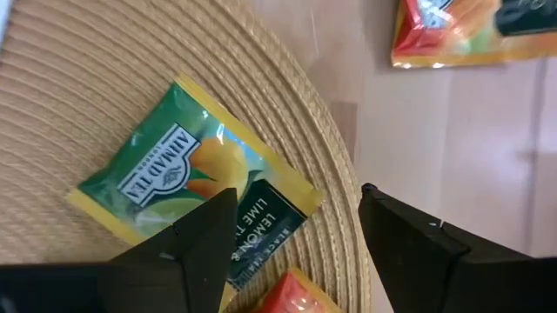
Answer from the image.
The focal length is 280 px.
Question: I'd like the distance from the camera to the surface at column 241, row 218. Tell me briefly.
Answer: The range from the camera to the surface at column 241, row 218 is 4.6 inches.

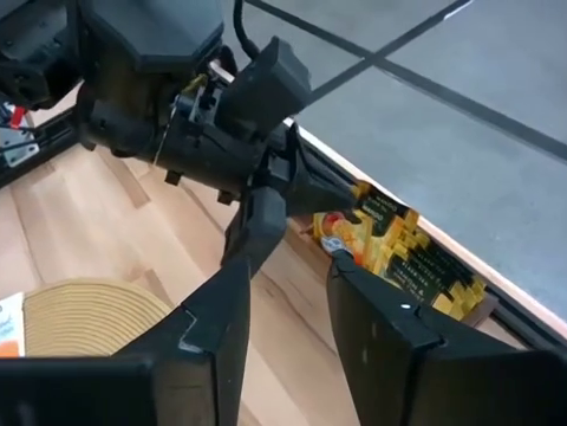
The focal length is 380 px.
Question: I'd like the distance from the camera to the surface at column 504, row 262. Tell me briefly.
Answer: The range from the camera to the surface at column 504, row 262 is 49.4 inches.

